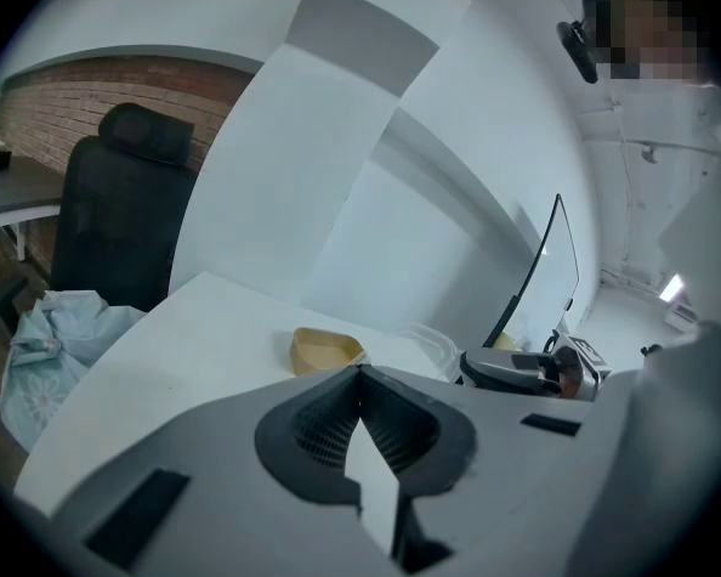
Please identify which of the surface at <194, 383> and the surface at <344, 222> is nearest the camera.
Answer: The surface at <194, 383>.
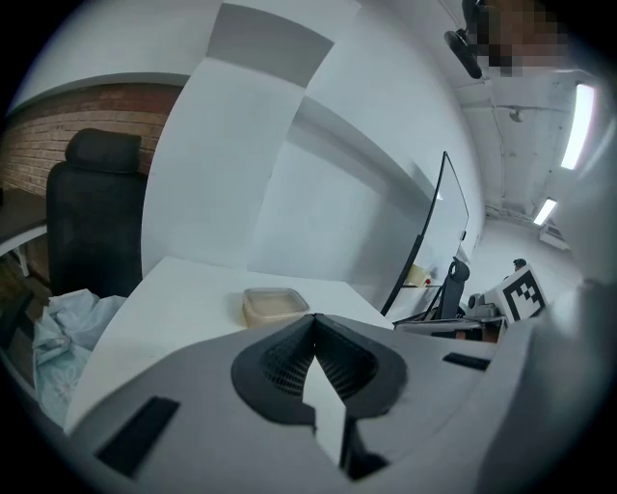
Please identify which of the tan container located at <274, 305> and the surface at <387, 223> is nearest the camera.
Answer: The tan container located at <274, 305>.
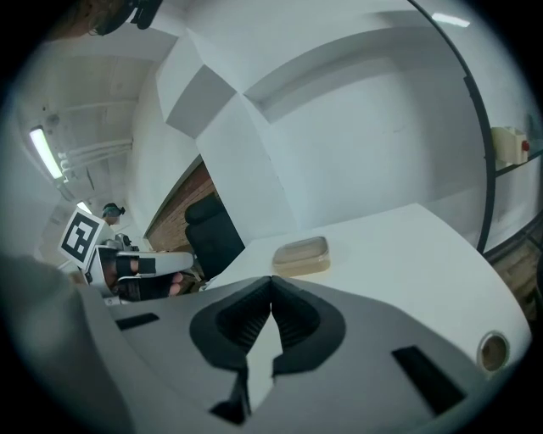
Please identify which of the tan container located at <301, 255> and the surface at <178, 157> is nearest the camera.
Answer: The tan container located at <301, 255>.
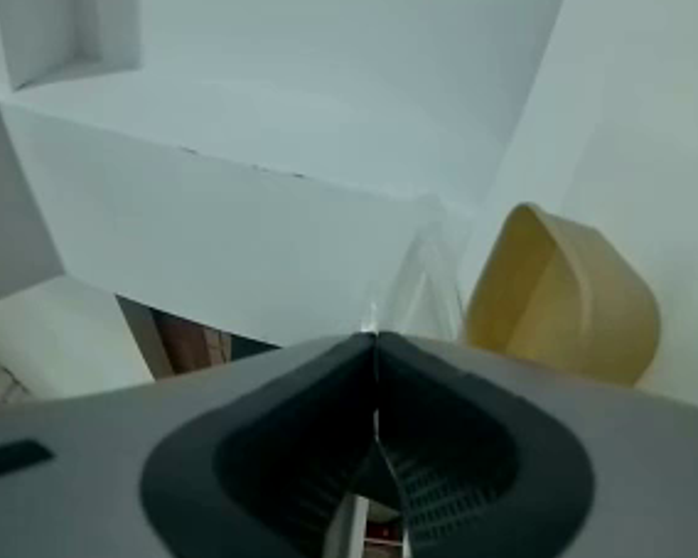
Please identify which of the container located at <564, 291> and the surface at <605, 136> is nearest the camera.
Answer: The surface at <605, 136>.
